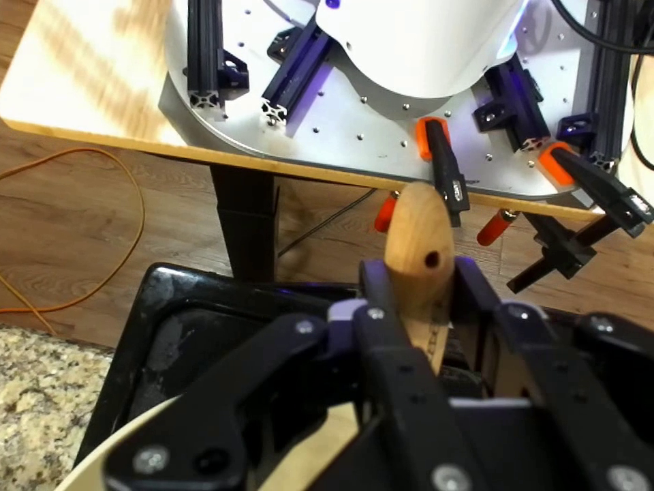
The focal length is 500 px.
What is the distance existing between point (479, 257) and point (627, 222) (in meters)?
1.014

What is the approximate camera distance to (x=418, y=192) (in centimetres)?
16.3

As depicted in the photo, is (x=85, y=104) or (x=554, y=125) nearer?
(x=85, y=104)

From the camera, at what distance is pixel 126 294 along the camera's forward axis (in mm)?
1271

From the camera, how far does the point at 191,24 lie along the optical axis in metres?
0.443

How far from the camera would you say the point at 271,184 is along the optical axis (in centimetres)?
59.7

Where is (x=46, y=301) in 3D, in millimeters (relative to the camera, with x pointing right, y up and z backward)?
(-694, -138, -1243)

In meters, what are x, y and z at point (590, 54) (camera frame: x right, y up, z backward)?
(0.273, 0.198, -0.514)

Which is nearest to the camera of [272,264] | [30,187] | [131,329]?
[131,329]

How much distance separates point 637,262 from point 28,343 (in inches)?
64.14

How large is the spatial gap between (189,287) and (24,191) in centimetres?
121.6

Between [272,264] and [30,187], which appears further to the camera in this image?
[30,187]

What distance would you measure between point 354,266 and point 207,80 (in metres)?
0.996

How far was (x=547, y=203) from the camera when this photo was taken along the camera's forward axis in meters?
0.460

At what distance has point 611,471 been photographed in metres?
0.070

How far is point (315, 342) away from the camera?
11.5 centimetres

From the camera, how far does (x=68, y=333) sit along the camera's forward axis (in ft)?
4.011

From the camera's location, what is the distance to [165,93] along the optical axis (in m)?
0.450

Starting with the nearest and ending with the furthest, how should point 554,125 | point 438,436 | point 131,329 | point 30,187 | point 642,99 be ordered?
1. point 438,436
2. point 131,329
3. point 554,125
4. point 642,99
5. point 30,187

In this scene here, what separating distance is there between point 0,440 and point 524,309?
1.291 ft

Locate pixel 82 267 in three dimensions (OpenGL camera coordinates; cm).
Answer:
(-62.4, -5.7, -128.3)

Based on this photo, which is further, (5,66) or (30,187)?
(5,66)

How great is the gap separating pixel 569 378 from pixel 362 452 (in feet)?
0.137
